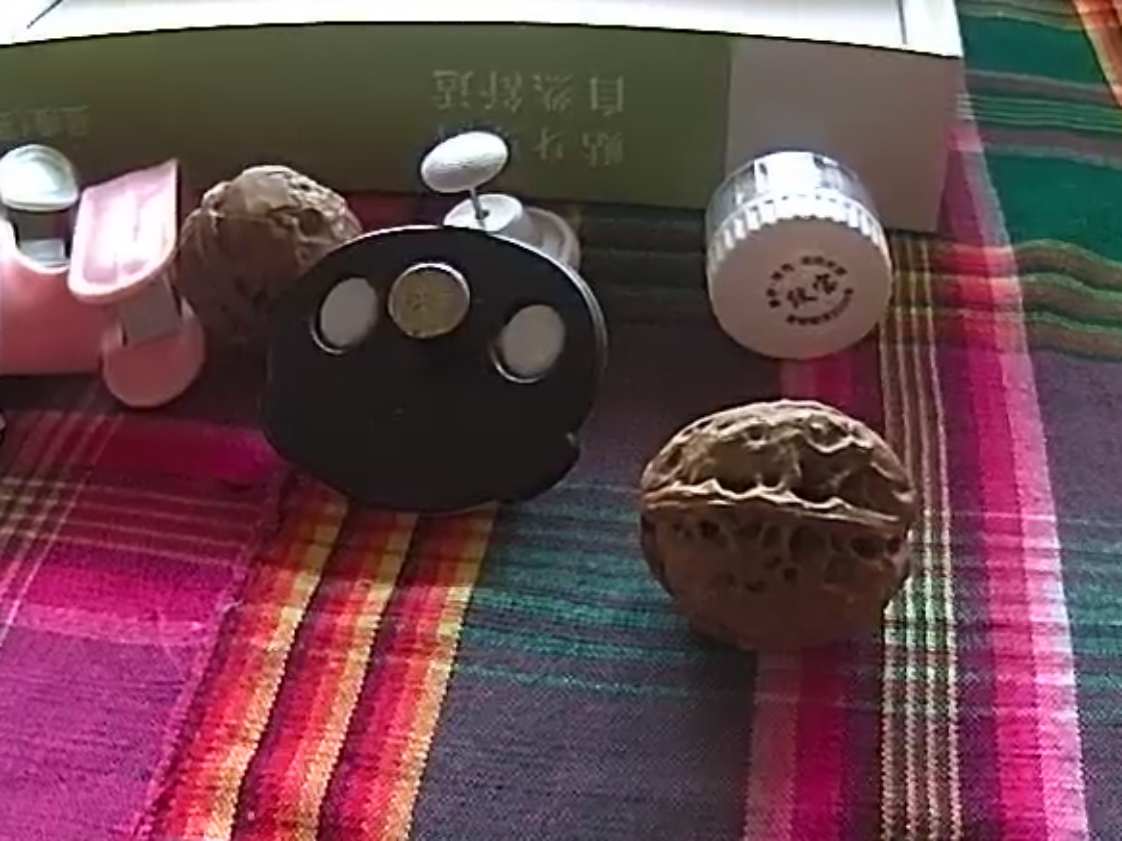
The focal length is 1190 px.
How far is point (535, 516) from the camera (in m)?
0.157
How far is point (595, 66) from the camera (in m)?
0.182
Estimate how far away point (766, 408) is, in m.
0.131
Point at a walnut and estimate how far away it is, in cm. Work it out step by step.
Pixel: (776, 514)
Edge pixels: (641, 525), (915, 525)
Size in pixels = 915 - 641 = 274 px
Real size ≈ 3.0 cm
Depth = focal length × real size / size in pixels = 1190 × 3.0 / 274 = 13.0 cm
